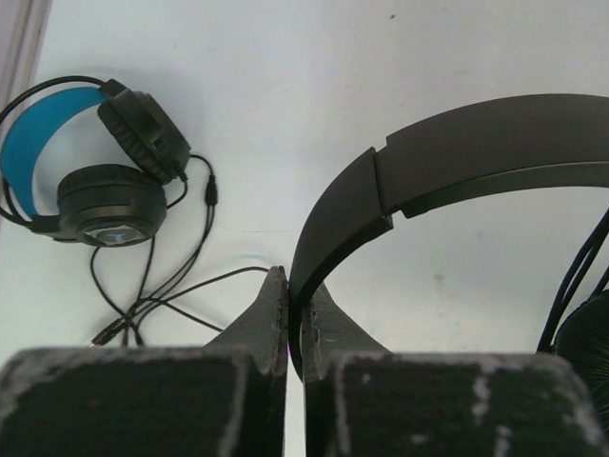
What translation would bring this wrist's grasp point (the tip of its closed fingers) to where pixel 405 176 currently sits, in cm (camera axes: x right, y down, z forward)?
(2.4, -2.9, -6.4)

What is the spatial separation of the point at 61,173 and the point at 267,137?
244mm

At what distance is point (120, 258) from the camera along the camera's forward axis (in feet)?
1.493

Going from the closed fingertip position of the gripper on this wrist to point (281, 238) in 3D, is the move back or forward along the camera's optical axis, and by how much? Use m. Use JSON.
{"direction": "forward", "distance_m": 0.314}

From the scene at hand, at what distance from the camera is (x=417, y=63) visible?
0.509 m

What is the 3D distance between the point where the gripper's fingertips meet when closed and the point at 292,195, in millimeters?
329

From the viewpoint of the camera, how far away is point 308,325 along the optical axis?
0.313ft

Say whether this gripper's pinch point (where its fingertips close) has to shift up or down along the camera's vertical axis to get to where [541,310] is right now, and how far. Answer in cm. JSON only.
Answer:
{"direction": "down", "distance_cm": 7.4}

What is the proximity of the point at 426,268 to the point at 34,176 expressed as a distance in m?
0.463

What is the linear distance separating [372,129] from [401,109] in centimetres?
4.5

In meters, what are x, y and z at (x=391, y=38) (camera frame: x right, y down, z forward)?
(0.110, -0.239, 0.515)

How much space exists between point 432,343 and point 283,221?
0.213 meters

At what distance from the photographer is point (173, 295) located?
0.442 metres

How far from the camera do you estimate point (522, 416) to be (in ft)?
0.104

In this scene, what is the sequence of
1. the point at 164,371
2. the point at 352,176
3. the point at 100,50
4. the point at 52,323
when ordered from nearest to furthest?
the point at 164,371
the point at 352,176
the point at 52,323
the point at 100,50

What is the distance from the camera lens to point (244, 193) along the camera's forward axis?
47.3cm

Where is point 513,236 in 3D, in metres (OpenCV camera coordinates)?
(0.241, 0.009, 0.470)

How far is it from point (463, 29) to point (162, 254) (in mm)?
465

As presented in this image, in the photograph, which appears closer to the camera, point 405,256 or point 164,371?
point 164,371

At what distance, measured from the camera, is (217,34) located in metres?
0.510

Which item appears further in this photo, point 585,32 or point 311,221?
point 585,32

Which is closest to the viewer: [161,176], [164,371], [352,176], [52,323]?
[164,371]

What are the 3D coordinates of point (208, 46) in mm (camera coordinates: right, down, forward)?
(-119, -227, 507)

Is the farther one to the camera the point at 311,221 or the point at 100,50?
the point at 100,50

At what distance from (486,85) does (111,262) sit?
493mm

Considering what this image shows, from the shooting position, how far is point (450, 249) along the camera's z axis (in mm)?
465

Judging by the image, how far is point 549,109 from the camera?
0.083m
